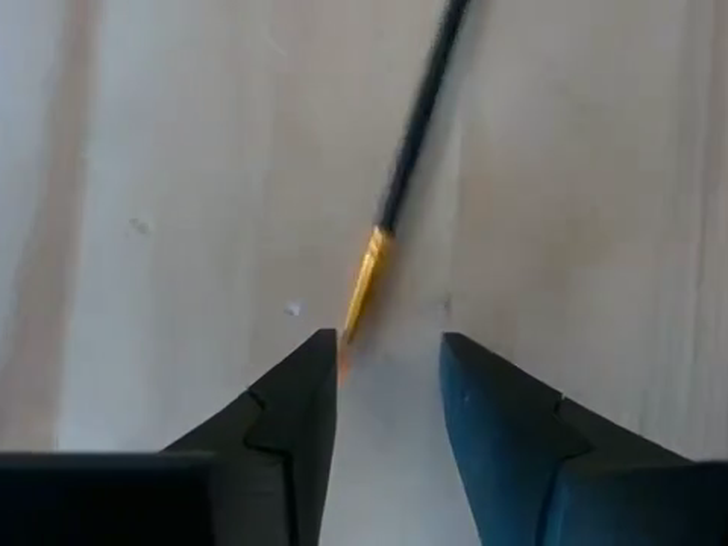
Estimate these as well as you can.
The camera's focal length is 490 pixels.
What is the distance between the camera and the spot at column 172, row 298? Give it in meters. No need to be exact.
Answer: 0.11 m
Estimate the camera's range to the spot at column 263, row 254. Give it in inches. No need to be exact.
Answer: 4 in
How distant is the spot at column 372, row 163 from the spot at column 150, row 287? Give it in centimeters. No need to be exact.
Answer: 6 cm
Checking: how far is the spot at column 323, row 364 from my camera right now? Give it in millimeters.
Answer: 86 mm
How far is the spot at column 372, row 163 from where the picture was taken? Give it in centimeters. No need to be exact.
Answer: 11 cm
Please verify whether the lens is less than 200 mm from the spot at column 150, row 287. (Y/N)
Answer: Y
